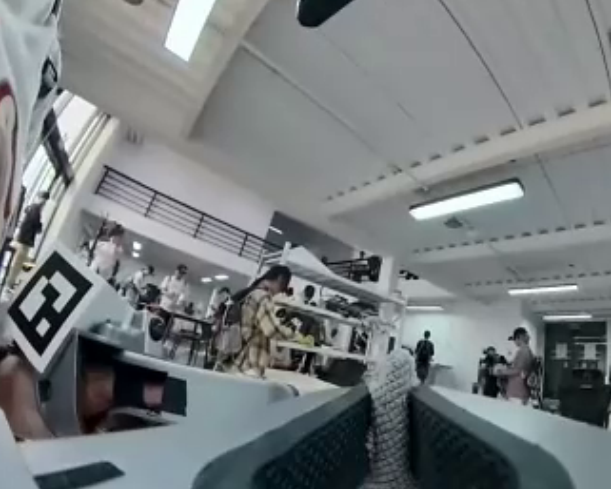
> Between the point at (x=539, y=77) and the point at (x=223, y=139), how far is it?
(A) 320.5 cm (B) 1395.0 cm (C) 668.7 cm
(A) 320.5 cm
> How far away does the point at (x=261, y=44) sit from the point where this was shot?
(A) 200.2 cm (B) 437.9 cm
(A) 200.2 cm
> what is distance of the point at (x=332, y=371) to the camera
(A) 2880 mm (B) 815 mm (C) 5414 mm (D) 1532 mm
(A) 2880 mm
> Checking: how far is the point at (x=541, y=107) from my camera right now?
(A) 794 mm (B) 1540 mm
(B) 1540 mm
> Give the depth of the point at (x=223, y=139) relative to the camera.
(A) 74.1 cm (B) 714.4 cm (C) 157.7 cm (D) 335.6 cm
(D) 335.6 cm
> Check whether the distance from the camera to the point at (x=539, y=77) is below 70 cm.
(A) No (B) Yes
(A) No
